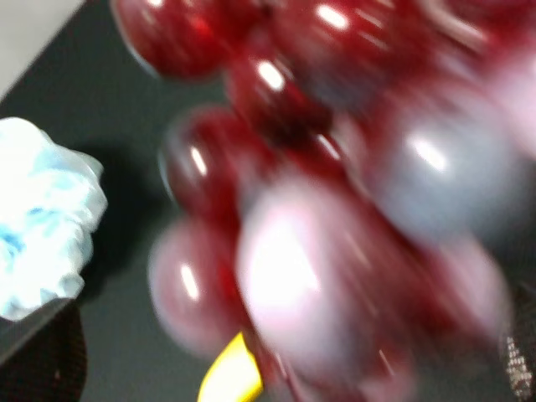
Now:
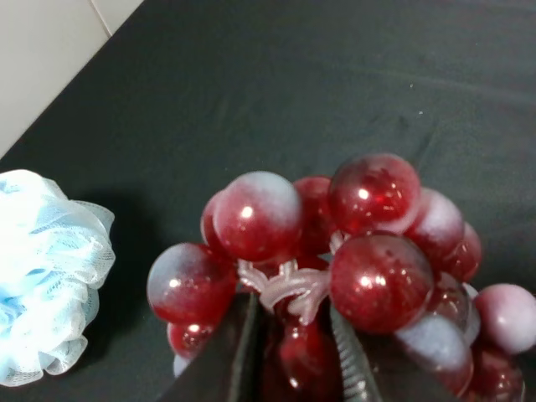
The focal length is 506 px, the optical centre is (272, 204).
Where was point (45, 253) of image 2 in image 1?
[43, 193]
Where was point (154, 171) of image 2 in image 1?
[139, 125]
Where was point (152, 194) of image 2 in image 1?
[138, 147]
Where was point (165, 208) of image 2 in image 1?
[151, 159]
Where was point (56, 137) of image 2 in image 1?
[40, 95]
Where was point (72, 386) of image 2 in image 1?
hidden
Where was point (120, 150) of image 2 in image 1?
[104, 106]
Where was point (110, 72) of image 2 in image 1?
[90, 31]
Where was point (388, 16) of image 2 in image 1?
out of view
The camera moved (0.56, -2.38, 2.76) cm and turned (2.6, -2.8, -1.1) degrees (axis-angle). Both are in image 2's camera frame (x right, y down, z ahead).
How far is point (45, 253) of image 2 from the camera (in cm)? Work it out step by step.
In image 1: (43, 193)
Lens distortion: small
Corrected for the turn = (43, 193) rotated by (-2.6, 2.8, 1.1) degrees = (72, 212)
Shift in y = 212 - 253 = -41 px
Pixels from centre = 212 - 204 = 8 px
Depth = (focal length × move down - pixels from centre × move ahead) / shift = (506 × (-2.38) - 8 × 2.76) / (-41) = (-1204.28 - 22.08) / (-41) = -1226.36 / (-41) = 29.9 cm
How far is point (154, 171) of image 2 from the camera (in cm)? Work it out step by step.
In image 1: (139, 125)
Lens distortion: small
Corrected for the turn = (139, 125) rotated by (-2.6, 2.8, 1.1) degrees = (167, 147)
Shift in y = 147 - 171 = -24 px
Pixels from centre = 147 - 204 = -57 px
Depth = (focal length × move down - pixels from centre × move ahead) / shift = (506 × (-2.38) - (-57) × 2.76) / (-24) = (-1204.28 - (-157.32)) / (-24) = -1046.96 / (-24) = 43.6 cm
